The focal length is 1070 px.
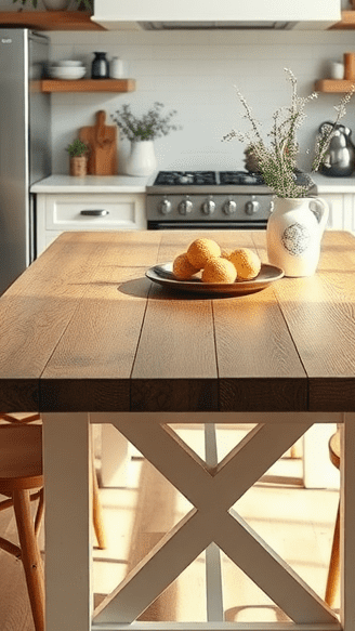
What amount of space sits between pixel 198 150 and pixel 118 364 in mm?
3876

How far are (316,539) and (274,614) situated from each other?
19.8 inches

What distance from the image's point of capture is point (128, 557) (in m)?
3.24

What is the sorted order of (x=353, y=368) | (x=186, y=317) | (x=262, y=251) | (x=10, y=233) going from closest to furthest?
(x=353, y=368), (x=186, y=317), (x=262, y=251), (x=10, y=233)

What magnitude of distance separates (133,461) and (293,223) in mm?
1549

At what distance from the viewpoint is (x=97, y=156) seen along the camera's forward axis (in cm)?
570

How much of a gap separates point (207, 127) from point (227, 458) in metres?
3.74

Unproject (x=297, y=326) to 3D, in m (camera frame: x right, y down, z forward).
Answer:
(0.26, 0.02, 2.33)

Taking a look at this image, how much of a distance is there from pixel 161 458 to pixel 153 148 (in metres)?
3.62

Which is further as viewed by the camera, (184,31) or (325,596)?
(184,31)

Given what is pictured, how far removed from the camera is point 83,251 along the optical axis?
346 cm

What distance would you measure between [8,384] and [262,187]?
3269mm

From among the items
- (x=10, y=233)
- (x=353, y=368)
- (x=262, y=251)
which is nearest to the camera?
(x=353, y=368)

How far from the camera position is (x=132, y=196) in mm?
5176

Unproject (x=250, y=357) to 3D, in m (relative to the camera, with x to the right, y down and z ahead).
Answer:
(0.14, 0.08, 2.05)

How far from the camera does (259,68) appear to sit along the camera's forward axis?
5651mm

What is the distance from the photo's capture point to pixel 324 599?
289 cm

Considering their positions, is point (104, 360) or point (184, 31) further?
point (184, 31)

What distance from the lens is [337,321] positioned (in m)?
2.37

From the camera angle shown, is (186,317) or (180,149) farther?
(180,149)

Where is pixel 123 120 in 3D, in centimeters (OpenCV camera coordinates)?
(-29, -105, 574)

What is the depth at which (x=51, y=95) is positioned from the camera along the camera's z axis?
227 inches

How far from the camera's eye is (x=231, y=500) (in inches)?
87.8
